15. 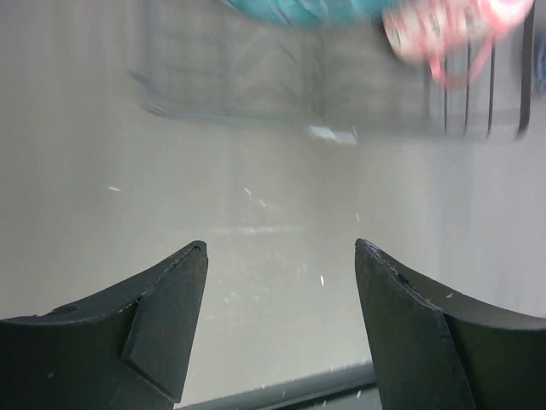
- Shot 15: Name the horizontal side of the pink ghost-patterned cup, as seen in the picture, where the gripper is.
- Left
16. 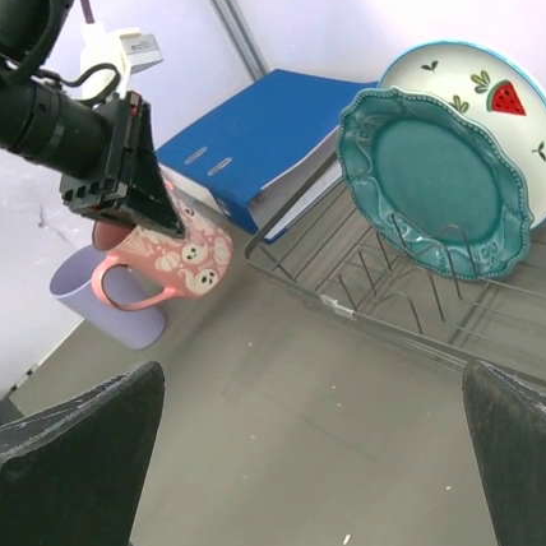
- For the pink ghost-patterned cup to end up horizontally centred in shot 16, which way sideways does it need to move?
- Right
